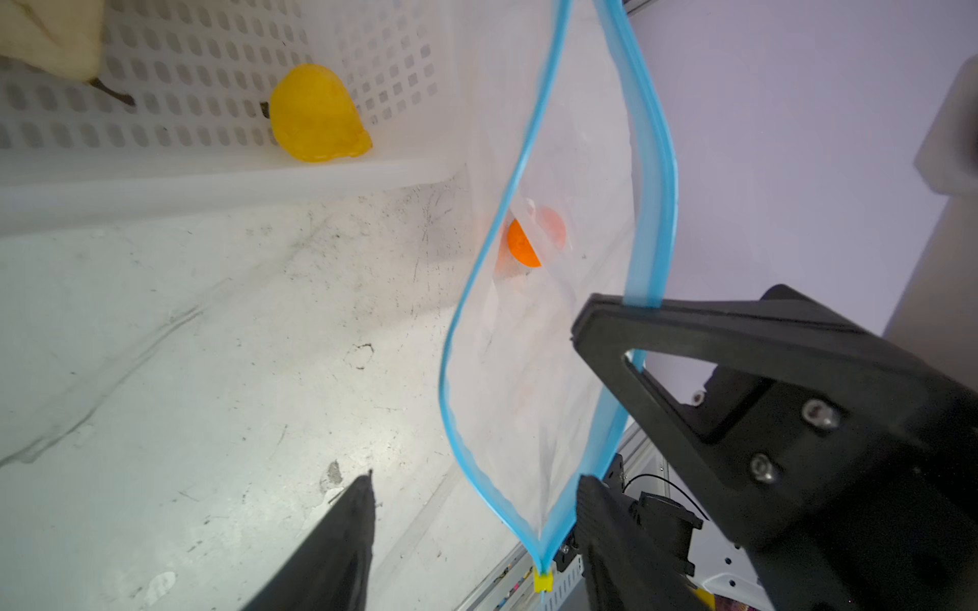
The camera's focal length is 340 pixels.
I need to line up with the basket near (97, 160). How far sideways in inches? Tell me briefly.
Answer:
7.8 in left or so.
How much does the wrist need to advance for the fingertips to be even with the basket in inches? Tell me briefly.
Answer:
Approximately 5.2 in.
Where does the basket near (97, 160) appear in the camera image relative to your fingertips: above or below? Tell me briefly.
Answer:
In the camera image, the basket near (97, 160) is above the fingertips.
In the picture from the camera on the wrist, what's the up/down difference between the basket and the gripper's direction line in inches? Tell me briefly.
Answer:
Approximately 2.7 in up.
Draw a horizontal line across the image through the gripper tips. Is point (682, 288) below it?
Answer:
No.
